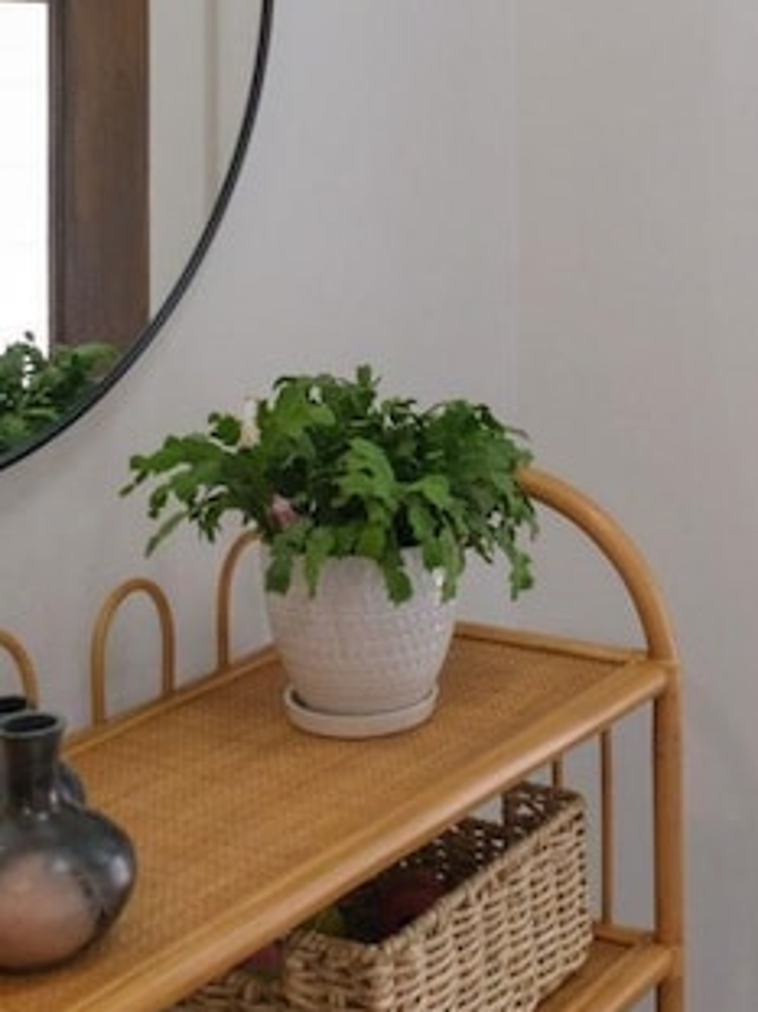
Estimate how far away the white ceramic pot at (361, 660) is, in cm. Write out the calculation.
Endpoints: (270, 627), (455, 627)
Real size ≈ 13.9 cm
Size in pixels = 455 - 270 = 185 px
Focal length ≈ 2390 px
Depth = focal length × real size / size in pixels = 2390 × 13.9 / 185 = 179.6 cm
